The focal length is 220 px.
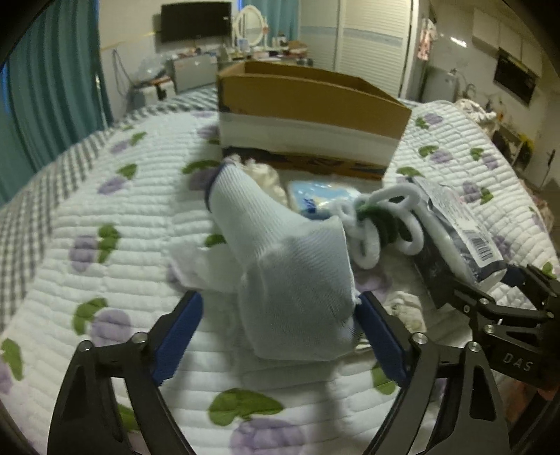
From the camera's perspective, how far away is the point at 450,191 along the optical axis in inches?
6.08

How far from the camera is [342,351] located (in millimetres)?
96

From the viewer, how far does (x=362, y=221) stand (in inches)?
6.13

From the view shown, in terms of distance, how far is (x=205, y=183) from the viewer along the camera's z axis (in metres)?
0.219

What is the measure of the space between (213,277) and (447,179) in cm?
35.2

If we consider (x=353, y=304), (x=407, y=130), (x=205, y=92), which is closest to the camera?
(x=353, y=304)

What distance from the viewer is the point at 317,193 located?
0.621 ft

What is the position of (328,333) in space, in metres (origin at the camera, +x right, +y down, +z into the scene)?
(0.024, 0.047, 0.094)

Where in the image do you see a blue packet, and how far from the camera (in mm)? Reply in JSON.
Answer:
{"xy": [315, 196], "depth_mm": 186}

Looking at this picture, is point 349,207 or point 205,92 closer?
point 349,207

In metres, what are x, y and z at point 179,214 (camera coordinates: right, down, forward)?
(-0.097, -0.020, 0.196)

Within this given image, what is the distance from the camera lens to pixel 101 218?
0.177 metres

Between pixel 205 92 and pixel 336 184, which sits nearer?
pixel 336 184

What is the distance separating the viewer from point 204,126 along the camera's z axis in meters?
0.300

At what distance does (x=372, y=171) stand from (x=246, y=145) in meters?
0.161

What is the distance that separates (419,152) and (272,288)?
14.60 inches

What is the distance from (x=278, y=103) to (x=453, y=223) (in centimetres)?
18.7

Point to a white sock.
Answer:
(291, 266)

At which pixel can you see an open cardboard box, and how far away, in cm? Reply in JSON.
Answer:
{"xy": [308, 116], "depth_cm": 19.3}

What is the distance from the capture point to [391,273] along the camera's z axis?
0.514ft
